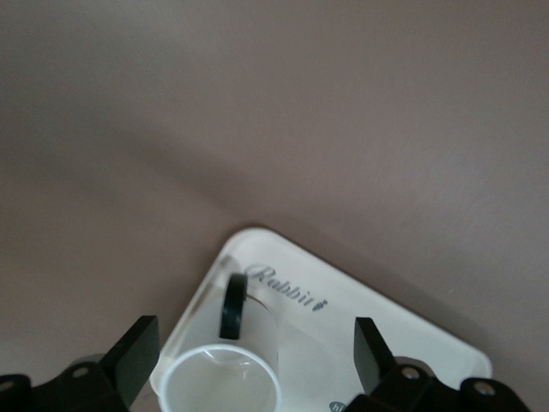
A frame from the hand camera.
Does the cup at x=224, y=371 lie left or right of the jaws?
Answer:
Should be left.
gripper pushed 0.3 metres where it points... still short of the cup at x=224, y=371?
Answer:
no
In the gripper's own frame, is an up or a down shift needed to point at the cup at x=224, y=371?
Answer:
Move the gripper down.
